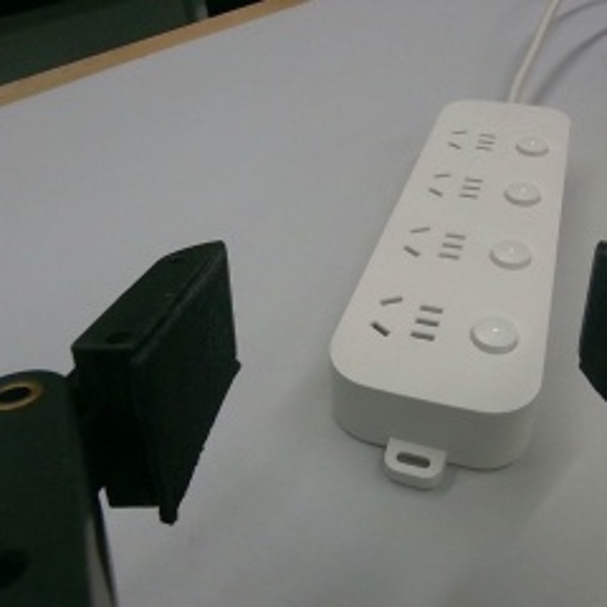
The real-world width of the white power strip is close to 67 millimeters.
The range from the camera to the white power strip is 179 millimeters.
